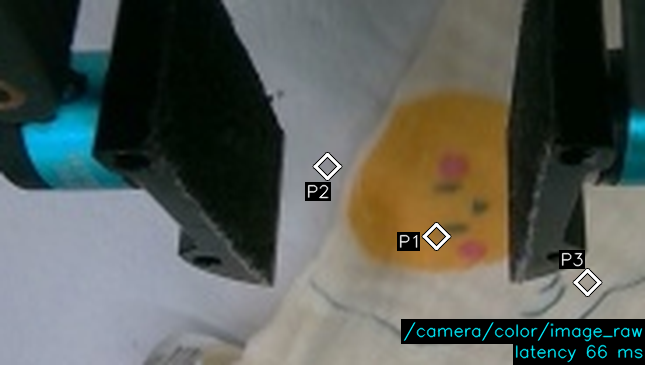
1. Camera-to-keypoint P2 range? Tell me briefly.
I'd estimate 134 mm.
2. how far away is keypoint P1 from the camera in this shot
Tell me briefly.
About 137 mm.
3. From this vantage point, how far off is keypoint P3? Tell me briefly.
The depth is 136 mm.
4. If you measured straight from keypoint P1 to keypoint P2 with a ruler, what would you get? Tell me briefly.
About 23 mm apart.
